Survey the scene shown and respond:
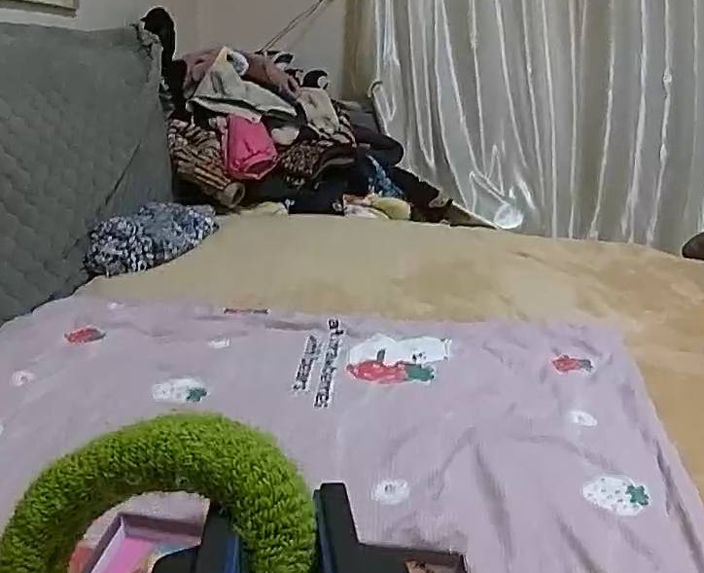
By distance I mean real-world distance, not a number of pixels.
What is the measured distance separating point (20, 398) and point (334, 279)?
66.8 centimetres

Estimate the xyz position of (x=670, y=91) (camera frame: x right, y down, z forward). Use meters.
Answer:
(1.486, -0.923, 2.389)

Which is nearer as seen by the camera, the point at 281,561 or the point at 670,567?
the point at 281,561

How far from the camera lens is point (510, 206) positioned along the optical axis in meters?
2.366

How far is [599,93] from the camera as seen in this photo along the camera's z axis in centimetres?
241.4

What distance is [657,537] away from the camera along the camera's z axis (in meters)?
0.488

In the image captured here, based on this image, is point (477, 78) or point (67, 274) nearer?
point (67, 274)

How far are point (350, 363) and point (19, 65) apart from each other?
3.180 ft

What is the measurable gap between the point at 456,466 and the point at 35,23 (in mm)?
1571

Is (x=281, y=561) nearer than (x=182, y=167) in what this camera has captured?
Yes

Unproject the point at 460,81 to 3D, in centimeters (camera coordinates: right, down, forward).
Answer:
(47.1, -87.3, 241.3)

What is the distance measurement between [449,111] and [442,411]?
6.468 feet

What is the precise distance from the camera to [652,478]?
57.3 centimetres

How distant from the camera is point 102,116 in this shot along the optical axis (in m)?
1.382

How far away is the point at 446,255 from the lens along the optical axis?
137.4 cm

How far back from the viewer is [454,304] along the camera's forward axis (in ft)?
3.578

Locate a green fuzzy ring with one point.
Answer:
(152, 525)

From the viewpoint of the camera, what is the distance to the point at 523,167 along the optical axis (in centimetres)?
248.0
